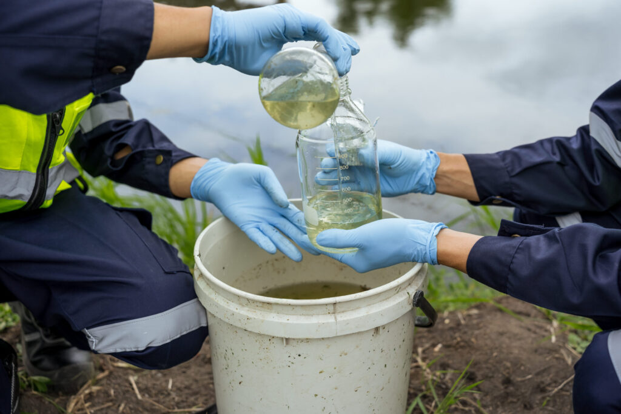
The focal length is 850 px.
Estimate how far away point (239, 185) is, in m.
1.23
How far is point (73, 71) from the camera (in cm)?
92.9
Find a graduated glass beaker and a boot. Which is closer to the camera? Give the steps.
Graduated glass beaker: at (339, 172), depth ≈ 110.5 cm
Boot: at (52, 355), depth ≈ 128.2 cm
Comparison: 110.5 < 128.2
Answer: graduated glass beaker
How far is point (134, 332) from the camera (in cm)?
110.0
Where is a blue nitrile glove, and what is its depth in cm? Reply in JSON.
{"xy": [270, 37], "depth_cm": 105.2}
